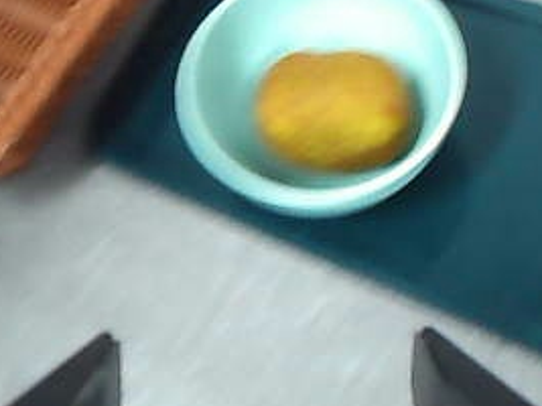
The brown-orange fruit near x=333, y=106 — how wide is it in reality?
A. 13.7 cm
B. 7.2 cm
B
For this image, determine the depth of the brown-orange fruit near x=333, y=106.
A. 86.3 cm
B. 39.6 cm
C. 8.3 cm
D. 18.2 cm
B
